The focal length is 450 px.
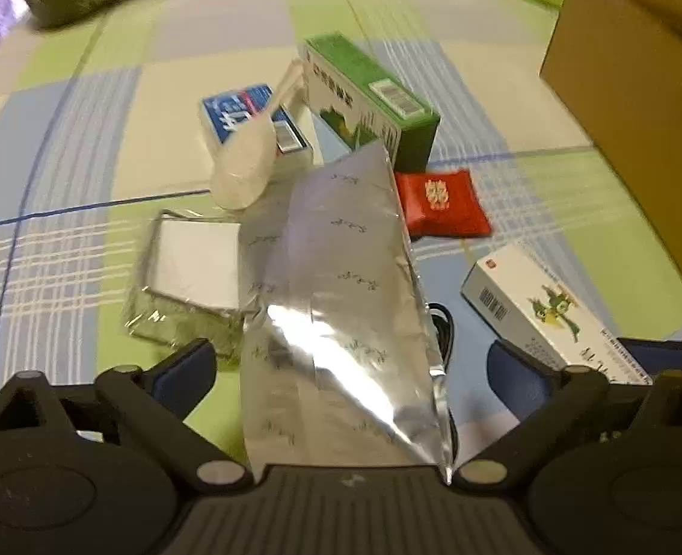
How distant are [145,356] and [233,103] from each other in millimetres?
172

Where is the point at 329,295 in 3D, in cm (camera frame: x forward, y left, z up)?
(12.9, 0.3, -0.5)

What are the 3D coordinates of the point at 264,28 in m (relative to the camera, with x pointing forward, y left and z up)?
(0.396, 0.078, 0.247)

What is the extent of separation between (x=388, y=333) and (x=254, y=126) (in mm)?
177

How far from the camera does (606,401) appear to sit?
0.267 feet

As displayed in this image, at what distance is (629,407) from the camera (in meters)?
0.079

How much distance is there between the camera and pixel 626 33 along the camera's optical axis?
0.257m

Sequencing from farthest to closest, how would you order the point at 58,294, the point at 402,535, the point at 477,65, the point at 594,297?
the point at 477,65 → the point at 594,297 → the point at 58,294 → the point at 402,535

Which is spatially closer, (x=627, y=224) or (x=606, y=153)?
(x=627, y=224)

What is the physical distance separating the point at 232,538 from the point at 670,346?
215 millimetres

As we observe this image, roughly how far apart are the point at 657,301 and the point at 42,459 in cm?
32.7

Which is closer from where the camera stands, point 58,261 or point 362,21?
point 58,261

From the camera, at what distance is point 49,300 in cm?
22.2

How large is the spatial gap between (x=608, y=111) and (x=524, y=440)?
344 millimetres

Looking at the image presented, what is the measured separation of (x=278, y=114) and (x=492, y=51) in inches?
10.70

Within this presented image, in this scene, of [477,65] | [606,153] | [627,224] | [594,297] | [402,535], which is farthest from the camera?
[477,65]

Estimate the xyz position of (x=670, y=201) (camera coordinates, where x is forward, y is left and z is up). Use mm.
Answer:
(262, -242, 50)

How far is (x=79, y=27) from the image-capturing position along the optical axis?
1.285 feet

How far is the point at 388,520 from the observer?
0.054 metres

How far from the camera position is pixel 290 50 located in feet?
1.229

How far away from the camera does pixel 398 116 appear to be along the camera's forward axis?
0.803ft

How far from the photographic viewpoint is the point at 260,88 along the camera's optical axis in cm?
28.8
